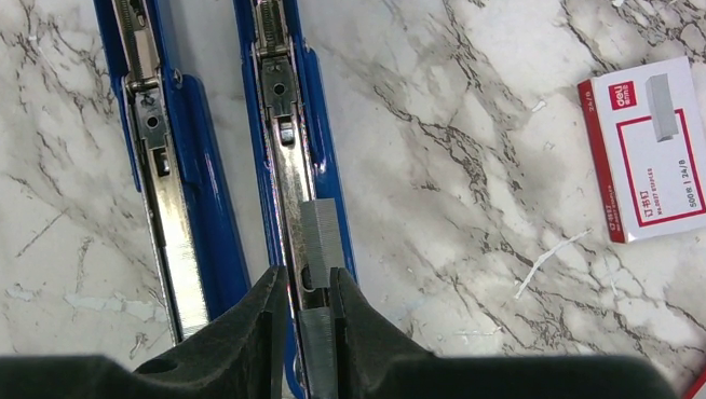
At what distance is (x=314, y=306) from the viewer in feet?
0.551

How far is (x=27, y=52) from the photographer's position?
199mm

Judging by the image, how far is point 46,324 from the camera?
0.647ft

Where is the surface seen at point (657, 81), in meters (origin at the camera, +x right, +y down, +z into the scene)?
(0.120, -0.047, 0.192)

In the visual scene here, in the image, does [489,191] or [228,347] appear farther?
[489,191]

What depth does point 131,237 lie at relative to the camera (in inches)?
7.82

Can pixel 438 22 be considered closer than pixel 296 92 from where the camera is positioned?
No

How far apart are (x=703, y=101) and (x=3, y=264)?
0.310 metres

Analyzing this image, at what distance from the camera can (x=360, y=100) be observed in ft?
0.660

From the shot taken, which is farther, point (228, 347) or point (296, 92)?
point (296, 92)

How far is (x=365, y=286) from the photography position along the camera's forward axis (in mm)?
200

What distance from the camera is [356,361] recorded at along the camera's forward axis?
0.244ft

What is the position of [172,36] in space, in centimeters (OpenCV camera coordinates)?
(-7.5, -6.8, 19.2)

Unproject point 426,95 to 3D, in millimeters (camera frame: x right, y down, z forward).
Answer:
(31, -44, 202)

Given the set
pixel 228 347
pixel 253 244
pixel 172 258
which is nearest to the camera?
pixel 228 347

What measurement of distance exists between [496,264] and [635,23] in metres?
0.117

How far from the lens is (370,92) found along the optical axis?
201mm

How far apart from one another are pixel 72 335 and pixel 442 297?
16.3 cm

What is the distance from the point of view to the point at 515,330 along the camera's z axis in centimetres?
20.1

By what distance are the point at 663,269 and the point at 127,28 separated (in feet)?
0.779

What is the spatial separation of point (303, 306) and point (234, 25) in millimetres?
123

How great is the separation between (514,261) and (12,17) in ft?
0.797

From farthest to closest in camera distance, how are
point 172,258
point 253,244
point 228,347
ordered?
point 253,244
point 172,258
point 228,347
